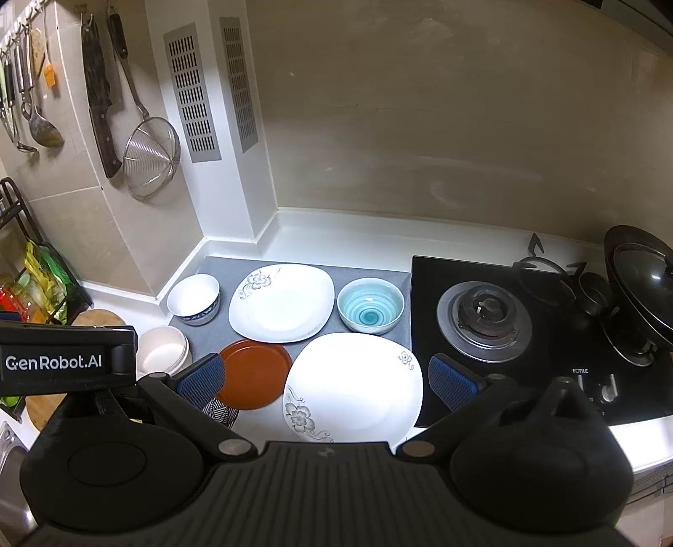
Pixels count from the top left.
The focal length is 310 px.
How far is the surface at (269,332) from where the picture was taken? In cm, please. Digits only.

55.7

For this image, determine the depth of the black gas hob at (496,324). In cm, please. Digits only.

50.5

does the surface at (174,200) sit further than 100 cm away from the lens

No.

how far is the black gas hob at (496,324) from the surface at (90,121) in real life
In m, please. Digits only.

0.773

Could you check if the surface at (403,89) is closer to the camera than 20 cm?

No.

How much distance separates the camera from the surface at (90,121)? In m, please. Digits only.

0.333

